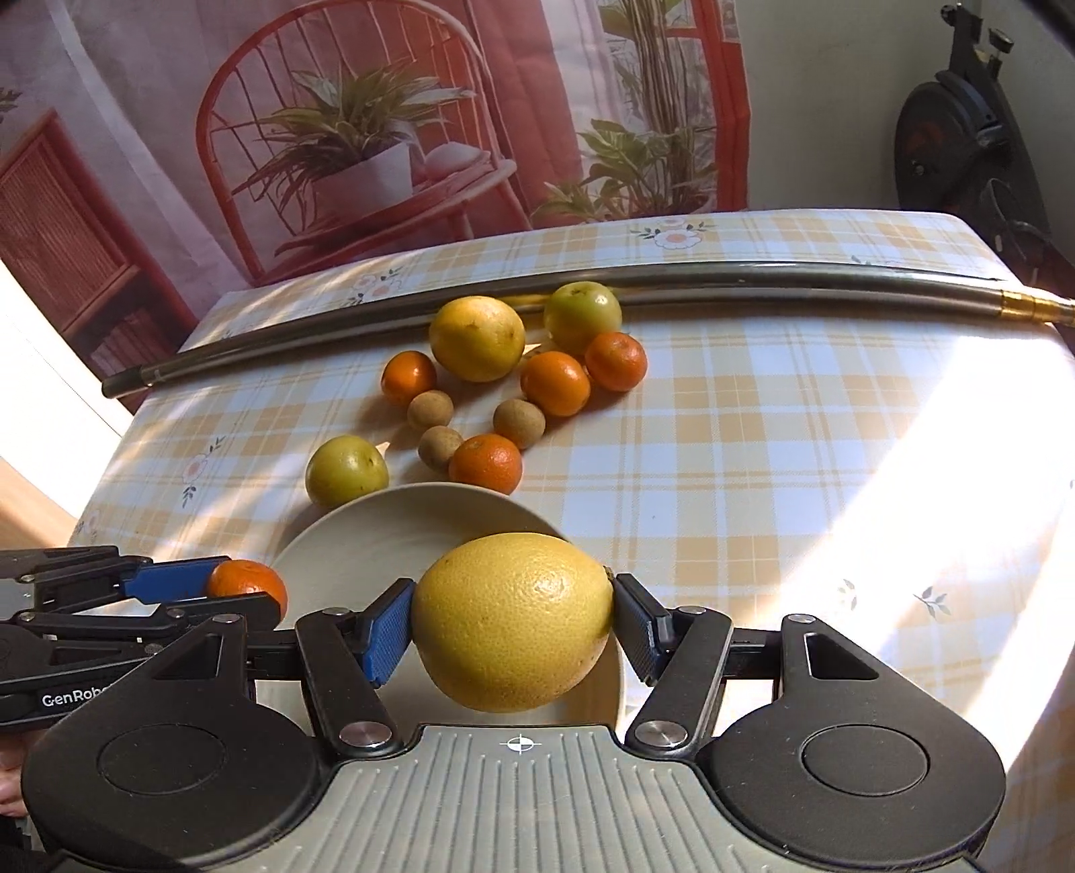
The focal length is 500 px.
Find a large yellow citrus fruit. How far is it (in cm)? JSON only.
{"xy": [512, 620], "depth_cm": 11.4}
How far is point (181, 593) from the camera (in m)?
0.191
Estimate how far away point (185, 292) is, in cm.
57.9
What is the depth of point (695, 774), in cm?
4.9
